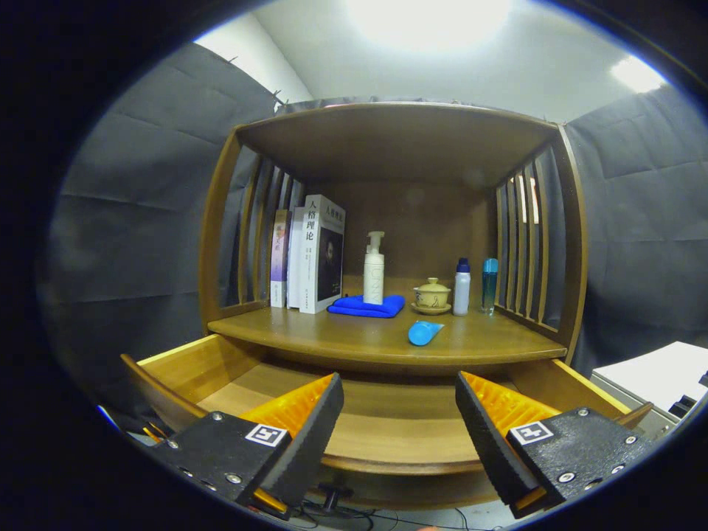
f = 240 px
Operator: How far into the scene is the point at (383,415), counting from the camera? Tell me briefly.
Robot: Estimated at 0.264m.
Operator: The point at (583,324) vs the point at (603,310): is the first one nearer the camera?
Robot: no
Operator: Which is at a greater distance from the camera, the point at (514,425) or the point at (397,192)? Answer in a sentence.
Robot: The point at (397,192) is deeper.
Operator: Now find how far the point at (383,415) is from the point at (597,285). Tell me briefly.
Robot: Around 1.037m.
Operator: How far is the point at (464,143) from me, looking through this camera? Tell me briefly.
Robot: 0.344m from the camera.
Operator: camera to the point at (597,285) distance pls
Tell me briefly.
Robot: Approximately 0.613m.
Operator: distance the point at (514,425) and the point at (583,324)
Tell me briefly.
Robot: 1.134m
